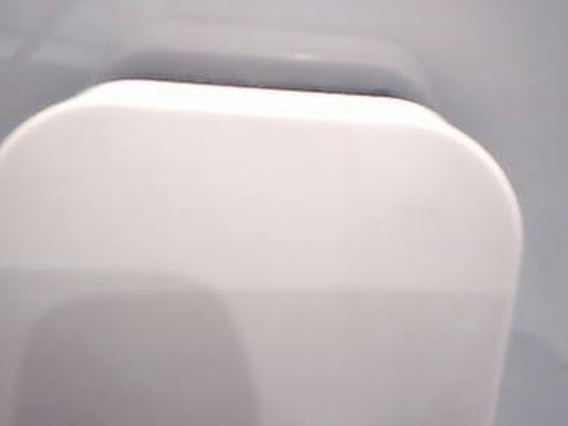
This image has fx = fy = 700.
Q1. From the surface at (159,392), how far is the surface at (53,142)? In millimeters, please.
A1. about 30 millimetres

Q2. From the eraser at (250,327), how far is the surface at (286,107)? In millimeters, please.
A2. about 25 millimetres

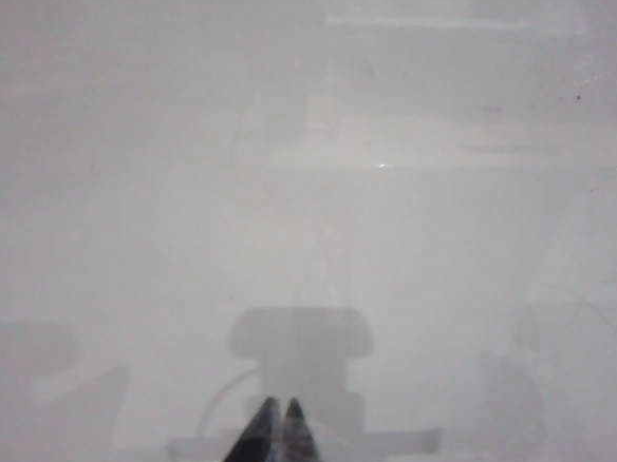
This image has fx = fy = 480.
Q3. From the surface at (276,218), how far is the surface at (540,226)? In millimeters, please.
A3. about 138 millimetres

Q4. From the surface at (178,4), how far is the surface at (504,195)? In millimeters, please.
A4. about 175 millimetres

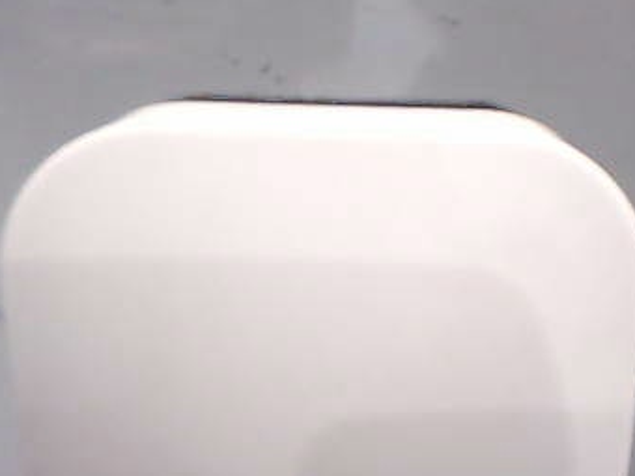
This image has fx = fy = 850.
Q5. From the surface at (626,346), how far is the whiteboard eraser at (324,409)? In millimeters, please.
A5. about 27 millimetres

Q6. From the surface at (114,372), how far is the surface at (236,376)? In millimeters, please.
A6. about 10 millimetres

